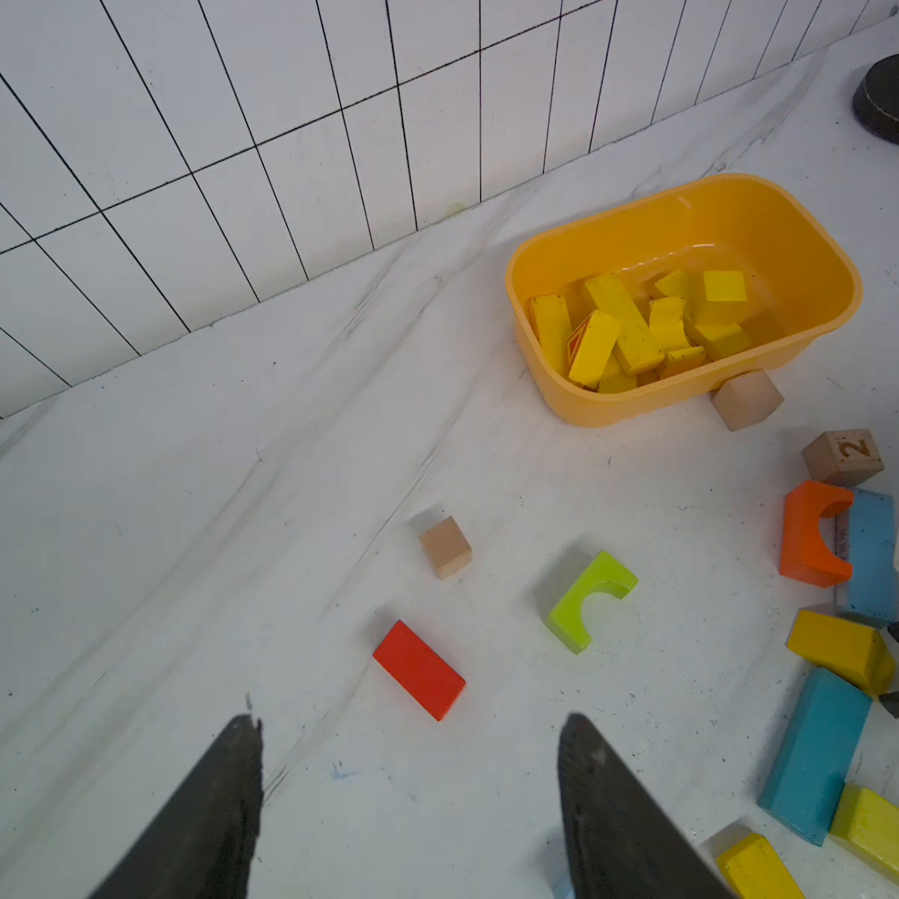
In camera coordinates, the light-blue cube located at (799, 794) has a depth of 29.3 centimetres.
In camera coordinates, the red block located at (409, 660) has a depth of 33.4 centimetres.
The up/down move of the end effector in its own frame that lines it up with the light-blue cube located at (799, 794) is 21.2 centimetres down.
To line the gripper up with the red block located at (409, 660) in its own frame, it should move 0.9 centimetres right and 17.9 centimetres down.
